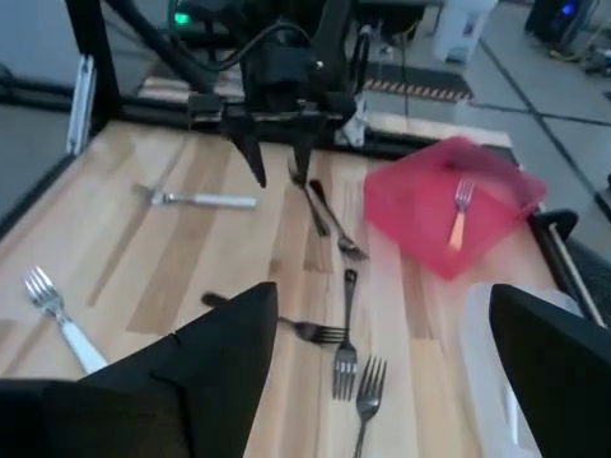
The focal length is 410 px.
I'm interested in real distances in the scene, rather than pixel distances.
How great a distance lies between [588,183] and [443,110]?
1.051 m

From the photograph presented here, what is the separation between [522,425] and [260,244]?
1.220ft

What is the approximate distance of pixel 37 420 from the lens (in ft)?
0.121

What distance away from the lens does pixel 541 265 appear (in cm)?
57.1

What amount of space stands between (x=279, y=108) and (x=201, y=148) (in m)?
0.304

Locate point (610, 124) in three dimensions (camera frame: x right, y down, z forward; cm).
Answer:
(235.4, -81.4, 293.0)

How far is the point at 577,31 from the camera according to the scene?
13.080ft

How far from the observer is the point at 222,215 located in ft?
1.958

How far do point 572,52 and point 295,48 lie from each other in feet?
15.806

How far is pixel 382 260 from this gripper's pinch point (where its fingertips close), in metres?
0.459

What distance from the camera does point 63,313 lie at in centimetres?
46.0

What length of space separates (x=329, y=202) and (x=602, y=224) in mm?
2072

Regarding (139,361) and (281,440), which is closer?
(139,361)

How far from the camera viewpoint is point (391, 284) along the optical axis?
526mm

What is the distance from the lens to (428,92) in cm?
298.8

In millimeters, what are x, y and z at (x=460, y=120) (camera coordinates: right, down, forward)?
(1059, -744, 2712)

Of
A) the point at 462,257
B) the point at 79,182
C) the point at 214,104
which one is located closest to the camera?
the point at 214,104

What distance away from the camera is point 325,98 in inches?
18.04

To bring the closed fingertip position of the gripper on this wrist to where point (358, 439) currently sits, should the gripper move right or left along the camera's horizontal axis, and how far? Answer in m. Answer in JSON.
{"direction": "right", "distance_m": 0.029}

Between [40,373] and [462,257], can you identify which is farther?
[462,257]

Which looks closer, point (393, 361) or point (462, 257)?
point (393, 361)

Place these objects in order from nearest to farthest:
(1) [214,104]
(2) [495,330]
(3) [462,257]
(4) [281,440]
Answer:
(2) [495,330], (4) [281,440], (1) [214,104], (3) [462,257]

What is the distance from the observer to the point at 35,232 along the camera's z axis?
1.791 feet

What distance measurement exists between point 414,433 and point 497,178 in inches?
18.27

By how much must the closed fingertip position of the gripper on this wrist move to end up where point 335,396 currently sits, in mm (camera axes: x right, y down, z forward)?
(9, 150, 305)

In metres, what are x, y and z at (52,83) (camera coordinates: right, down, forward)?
(-0.451, -0.262, 0.781)

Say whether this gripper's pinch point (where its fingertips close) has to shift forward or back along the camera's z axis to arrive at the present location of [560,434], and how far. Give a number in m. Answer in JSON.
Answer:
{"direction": "back", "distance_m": 0.035}
